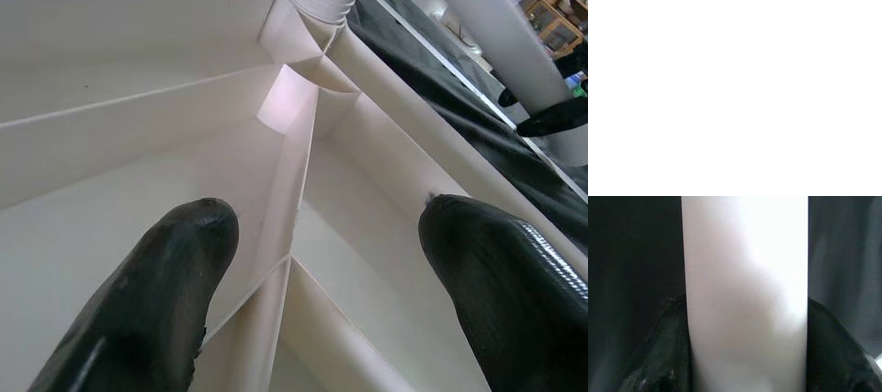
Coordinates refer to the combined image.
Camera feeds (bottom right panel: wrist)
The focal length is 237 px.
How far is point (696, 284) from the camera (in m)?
0.067
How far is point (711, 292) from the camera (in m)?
0.064
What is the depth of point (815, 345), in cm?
6.7
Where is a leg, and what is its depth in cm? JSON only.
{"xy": [743, 260], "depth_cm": 6.1}
